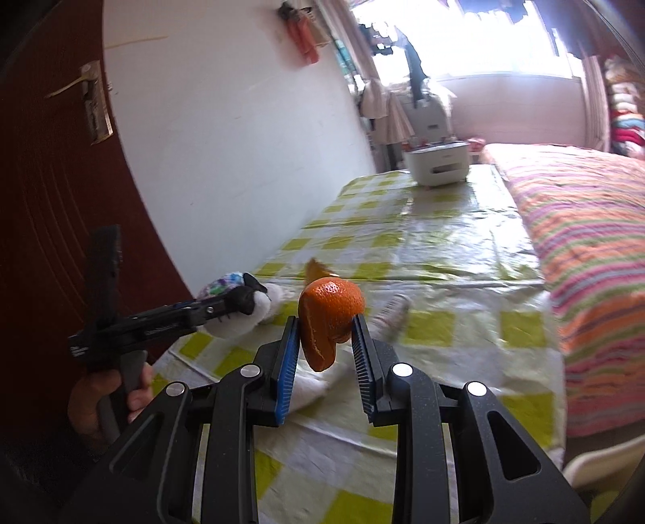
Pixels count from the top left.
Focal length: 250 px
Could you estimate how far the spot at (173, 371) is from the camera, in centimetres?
31.9 cm.
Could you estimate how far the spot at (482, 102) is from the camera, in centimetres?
166.7 cm.
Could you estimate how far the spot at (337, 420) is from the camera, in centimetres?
20.3 cm.
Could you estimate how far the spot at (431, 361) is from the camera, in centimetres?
22.6 cm.
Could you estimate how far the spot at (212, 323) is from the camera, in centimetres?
22.8 cm.
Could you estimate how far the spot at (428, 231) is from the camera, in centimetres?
46.1 cm.
